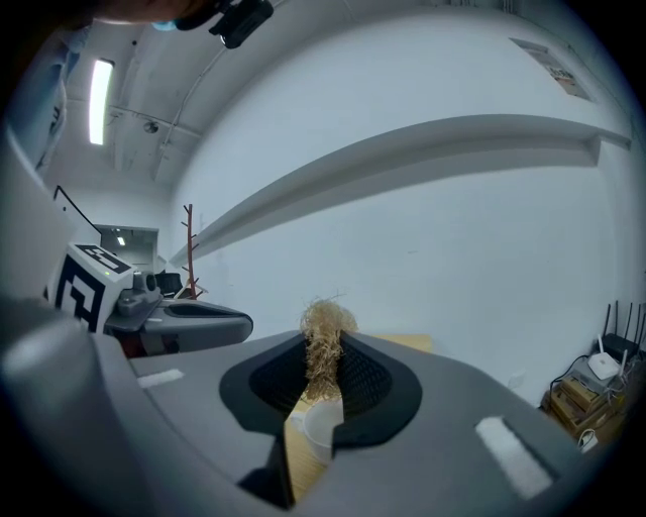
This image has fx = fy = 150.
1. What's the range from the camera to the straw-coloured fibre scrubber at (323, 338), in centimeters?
9.2 cm
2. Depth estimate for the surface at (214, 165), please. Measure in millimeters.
1008 mm
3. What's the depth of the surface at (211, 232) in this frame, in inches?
46.1 in
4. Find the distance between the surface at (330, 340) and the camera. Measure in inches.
3.6 in
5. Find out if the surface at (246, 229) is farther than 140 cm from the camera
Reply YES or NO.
NO
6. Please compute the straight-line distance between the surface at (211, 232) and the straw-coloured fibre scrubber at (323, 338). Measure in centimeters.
150.1 cm
